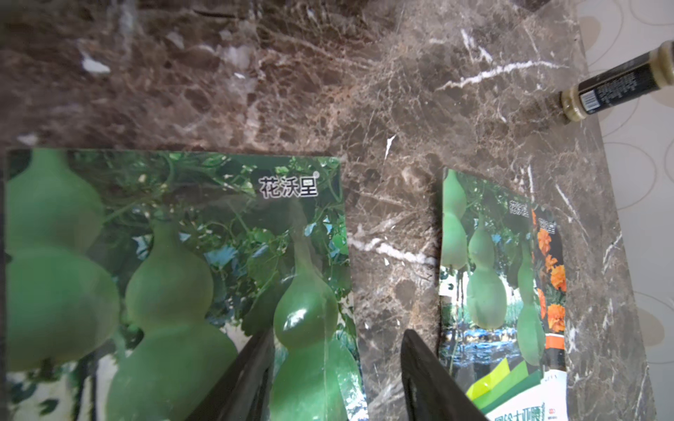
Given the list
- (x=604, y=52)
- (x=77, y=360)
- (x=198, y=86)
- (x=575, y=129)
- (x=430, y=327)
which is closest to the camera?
(x=77, y=360)

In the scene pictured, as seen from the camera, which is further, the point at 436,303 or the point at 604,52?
the point at 604,52

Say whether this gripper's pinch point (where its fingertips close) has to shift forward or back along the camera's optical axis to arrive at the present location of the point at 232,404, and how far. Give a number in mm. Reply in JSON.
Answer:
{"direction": "back", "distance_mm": 34}

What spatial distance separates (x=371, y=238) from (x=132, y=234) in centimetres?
10.5

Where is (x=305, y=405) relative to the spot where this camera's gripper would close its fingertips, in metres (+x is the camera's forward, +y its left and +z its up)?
(0.007, 0.012, -0.029)

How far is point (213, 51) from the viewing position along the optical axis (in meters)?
0.104

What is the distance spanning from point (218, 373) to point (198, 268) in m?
0.038

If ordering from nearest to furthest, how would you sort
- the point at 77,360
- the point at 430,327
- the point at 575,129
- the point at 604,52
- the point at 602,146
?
the point at 77,360 → the point at 430,327 → the point at 575,129 → the point at 602,146 → the point at 604,52

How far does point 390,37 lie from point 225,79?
115 mm

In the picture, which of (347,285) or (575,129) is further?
(575,129)

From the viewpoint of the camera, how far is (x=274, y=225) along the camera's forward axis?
10.5cm

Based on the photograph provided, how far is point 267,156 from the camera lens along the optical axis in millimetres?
108

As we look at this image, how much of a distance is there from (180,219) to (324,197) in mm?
61

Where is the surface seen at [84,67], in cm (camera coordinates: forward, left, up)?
(8.3, 8.8, 4.8)

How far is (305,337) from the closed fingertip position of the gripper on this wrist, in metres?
0.017

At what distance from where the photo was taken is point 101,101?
85 mm

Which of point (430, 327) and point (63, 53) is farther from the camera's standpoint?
point (430, 327)

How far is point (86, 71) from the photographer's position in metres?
0.083

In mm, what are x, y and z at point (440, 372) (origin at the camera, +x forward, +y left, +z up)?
(71, -32, -46)

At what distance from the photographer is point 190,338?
88mm

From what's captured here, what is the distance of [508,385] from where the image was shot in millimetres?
152

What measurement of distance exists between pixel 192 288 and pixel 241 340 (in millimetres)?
27

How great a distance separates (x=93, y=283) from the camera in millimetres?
78

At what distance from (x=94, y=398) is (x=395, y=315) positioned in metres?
0.125

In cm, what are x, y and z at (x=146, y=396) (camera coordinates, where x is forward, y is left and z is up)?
(8.1, 6.4, -6.0)

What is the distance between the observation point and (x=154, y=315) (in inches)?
3.30

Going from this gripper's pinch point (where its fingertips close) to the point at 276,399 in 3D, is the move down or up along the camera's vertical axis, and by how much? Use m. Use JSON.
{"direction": "down", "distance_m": 0.023}
